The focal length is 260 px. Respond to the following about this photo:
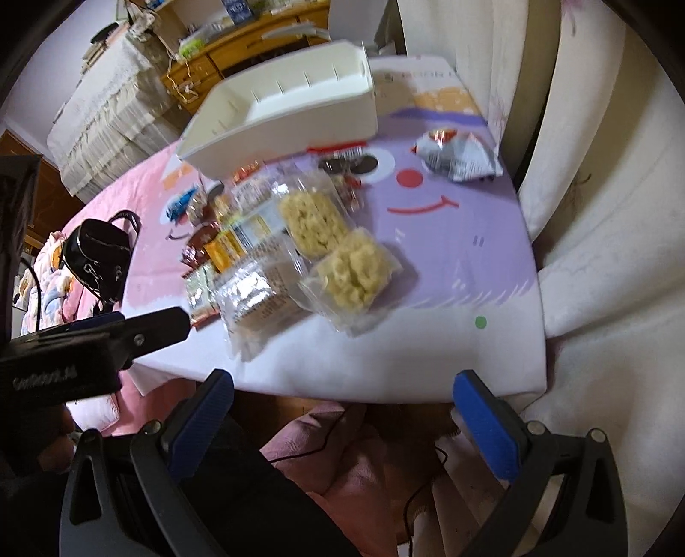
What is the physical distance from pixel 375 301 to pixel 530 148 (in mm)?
327

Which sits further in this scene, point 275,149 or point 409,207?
point 275,149

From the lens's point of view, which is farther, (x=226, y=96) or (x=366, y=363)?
(x=226, y=96)

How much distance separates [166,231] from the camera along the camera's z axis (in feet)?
1.270

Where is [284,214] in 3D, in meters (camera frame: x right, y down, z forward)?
(-0.063, -0.086, 0.268)

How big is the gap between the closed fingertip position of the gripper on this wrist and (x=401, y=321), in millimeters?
135

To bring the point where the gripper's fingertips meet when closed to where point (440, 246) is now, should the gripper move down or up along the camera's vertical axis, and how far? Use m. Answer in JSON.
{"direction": "up", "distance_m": 0.088}

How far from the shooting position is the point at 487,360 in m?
0.221

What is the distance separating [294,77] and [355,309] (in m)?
0.483

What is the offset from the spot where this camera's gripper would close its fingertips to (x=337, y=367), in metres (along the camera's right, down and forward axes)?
(-0.007, 0.035, 0.125)

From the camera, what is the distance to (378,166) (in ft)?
1.016

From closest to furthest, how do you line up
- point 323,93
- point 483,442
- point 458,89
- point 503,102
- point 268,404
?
point 483,442 < point 503,102 < point 458,89 < point 323,93 < point 268,404

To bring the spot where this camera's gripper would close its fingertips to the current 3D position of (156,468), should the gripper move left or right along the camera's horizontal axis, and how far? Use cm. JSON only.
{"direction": "left", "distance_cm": 5.4}

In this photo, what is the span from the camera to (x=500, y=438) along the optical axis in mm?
66

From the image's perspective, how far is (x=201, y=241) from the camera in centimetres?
32.5

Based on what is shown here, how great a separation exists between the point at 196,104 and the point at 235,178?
1352 millimetres

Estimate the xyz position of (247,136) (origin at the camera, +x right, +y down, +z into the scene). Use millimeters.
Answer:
(-130, -215, 294)

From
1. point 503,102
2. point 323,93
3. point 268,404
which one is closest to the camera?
point 503,102

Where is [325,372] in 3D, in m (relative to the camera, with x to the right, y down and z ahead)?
(-0.018, 0.078, 0.256)

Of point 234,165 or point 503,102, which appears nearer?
point 503,102

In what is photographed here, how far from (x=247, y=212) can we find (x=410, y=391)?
0.277m

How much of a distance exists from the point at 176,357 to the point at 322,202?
28.6cm

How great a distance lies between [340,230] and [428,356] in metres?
0.152

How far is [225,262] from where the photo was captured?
0.962 ft

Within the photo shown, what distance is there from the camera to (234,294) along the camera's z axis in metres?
0.255

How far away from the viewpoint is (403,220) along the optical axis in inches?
11.04

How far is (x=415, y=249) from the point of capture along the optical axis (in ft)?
0.880
